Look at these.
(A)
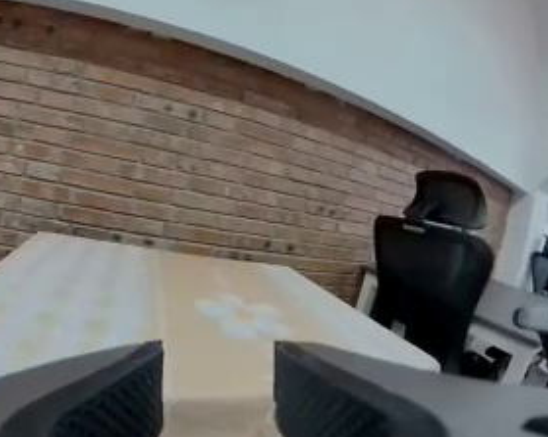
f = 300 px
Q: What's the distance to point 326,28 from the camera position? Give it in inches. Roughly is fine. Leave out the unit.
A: 39
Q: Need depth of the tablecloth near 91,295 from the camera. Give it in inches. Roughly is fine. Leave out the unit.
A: 18
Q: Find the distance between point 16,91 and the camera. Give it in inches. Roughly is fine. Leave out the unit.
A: 27
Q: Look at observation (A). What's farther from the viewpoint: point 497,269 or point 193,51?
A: point 497,269
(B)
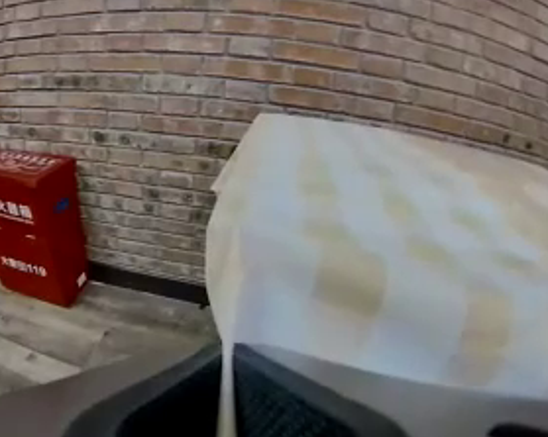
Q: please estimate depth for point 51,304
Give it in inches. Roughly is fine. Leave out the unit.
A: 36
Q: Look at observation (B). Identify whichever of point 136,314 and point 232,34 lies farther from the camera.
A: point 136,314
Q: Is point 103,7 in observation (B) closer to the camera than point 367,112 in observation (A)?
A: yep
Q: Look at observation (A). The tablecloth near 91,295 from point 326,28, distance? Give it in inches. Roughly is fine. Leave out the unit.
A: 45
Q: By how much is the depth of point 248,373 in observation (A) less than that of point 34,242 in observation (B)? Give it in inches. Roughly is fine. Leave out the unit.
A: 16
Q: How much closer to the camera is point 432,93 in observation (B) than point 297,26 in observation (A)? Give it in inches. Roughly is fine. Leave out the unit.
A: 6
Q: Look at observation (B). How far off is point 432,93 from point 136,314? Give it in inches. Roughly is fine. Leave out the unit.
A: 48
